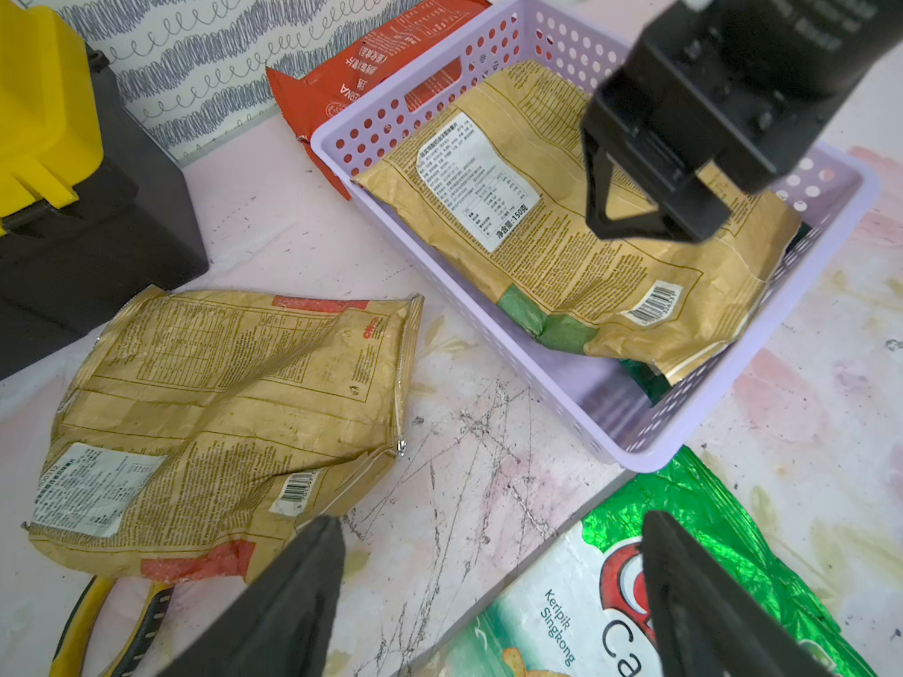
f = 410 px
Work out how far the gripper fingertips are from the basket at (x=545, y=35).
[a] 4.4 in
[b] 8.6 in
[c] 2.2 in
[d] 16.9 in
[d]
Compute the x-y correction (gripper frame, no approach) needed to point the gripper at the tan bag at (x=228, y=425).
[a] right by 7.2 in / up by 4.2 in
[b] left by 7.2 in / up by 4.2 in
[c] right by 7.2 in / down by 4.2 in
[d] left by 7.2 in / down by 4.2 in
[d]
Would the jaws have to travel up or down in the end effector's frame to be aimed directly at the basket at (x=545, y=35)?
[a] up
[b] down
[a]
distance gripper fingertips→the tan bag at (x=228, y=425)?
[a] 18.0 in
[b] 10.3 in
[b]
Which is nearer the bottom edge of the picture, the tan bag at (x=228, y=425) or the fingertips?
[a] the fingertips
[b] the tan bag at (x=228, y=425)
[a]
